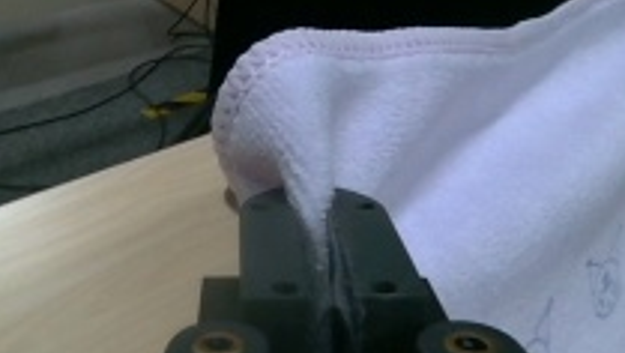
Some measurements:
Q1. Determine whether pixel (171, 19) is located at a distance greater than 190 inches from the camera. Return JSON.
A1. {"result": false}

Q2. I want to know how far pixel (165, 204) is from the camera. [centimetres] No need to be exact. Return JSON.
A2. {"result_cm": 46}

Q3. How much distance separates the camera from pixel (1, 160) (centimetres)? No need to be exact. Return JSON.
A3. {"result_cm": 144}

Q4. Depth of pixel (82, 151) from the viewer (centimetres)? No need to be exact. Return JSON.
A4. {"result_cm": 153}

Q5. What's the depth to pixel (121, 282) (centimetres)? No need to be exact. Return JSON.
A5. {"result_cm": 39}

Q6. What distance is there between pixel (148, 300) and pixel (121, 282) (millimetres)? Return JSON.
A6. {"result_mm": 22}

